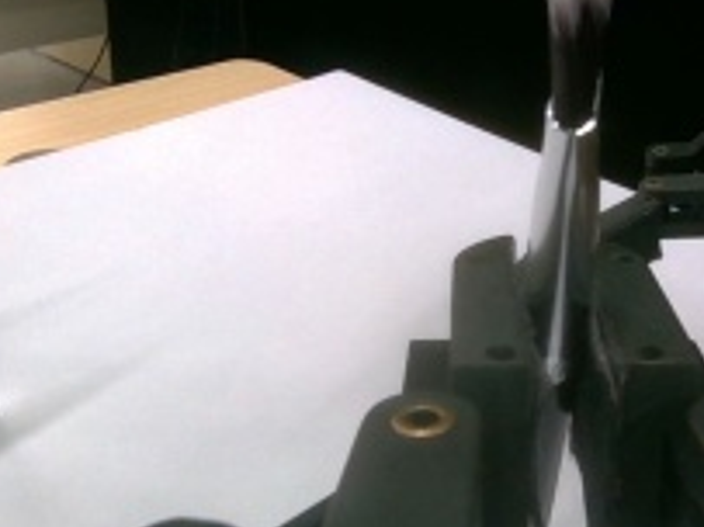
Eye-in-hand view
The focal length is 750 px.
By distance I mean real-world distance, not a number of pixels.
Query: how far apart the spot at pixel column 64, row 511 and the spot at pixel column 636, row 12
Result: I get 88.8 cm.
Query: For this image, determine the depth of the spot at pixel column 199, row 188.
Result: Somewhere near 44.3 cm.
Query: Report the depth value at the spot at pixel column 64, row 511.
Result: About 26.0 cm from the camera.
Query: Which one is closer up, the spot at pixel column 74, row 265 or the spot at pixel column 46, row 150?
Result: That would be the spot at pixel column 74, row 265.
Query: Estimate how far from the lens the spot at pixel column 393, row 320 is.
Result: That's 36.3 cm.
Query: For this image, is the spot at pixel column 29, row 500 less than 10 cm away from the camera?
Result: no
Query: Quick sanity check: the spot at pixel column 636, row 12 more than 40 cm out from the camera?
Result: yes
